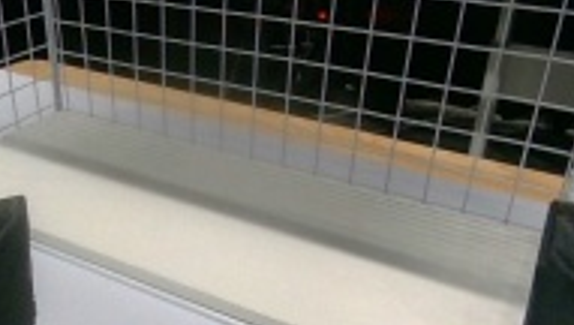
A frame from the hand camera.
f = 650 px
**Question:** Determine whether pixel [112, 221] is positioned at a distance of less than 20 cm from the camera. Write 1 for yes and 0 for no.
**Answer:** 0

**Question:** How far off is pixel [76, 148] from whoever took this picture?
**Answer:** roughly 48.3 cm

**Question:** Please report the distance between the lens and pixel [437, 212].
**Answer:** roughly 43.3 cm

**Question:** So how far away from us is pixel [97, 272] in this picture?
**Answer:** roughly 36.8 cm

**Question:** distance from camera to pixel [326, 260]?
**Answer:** roughly 37.4 cm

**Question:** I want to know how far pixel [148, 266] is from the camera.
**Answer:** roughly 35.7 cm

